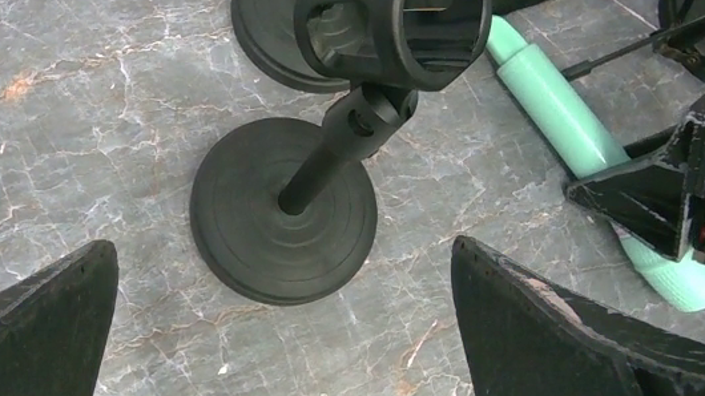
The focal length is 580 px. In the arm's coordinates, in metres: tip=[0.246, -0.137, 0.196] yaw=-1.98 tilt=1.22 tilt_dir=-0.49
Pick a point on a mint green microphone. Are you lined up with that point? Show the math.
Mint green microphone: at (693, 285)
Spot straight below the gripper: (213, 319)
Error right in the image ≈ 0.291 m
Error up in the image ≈ 0.020 m
Image right, in the arm's axes = (cos(yaw), sin(yaw)) = (cos(-1.98), sin(-1.98)) = (-0.398, -0.917)
Image up, in the arm's axes = (-sin(yaw), cos(yaw)) = (0.917, -0.398)
Move = error right × image right + error up × image up = 0.291 × (-0.398, -0.917) + 0.020 × (0.917, -0.398) = (-0.097, -0.275) m
Target = tip + move = (0.246, -0.137) + (-0.097, -0.275) = (0.149, -0.412) m
Length of the move = √((-0.097)² + (-0.275)²) = 0.292 m
Lined up (within 0.02 m)? 0.292 ≥ 0.02, so no
